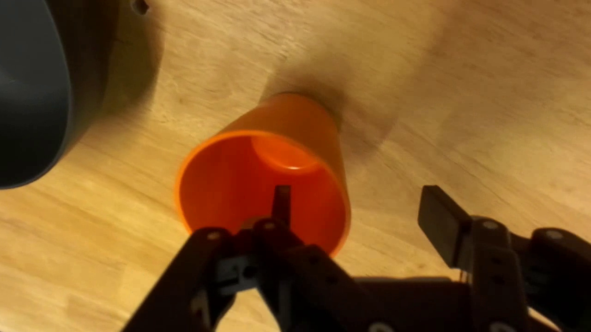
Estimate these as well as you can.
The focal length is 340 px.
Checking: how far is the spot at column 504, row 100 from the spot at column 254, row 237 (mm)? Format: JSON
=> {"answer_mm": 163}
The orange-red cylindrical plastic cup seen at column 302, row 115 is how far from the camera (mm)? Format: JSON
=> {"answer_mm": 177}
